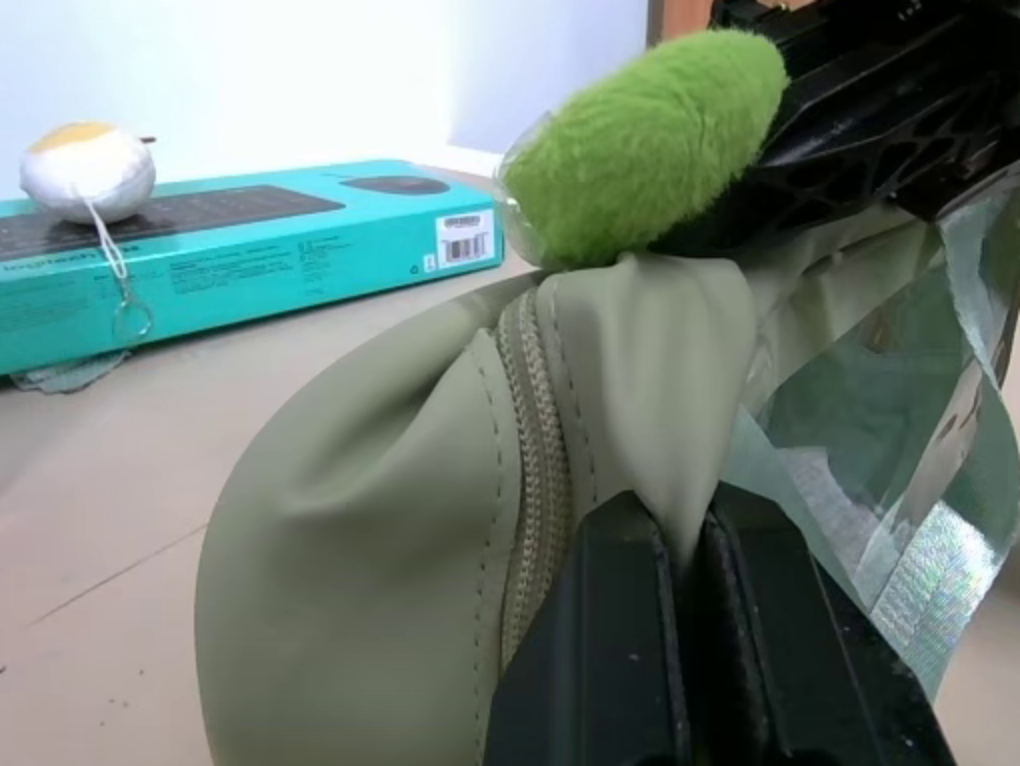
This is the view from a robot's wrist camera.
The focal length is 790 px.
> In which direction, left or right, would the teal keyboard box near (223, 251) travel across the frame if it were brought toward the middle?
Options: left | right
right
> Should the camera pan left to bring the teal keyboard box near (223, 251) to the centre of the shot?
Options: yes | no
yes
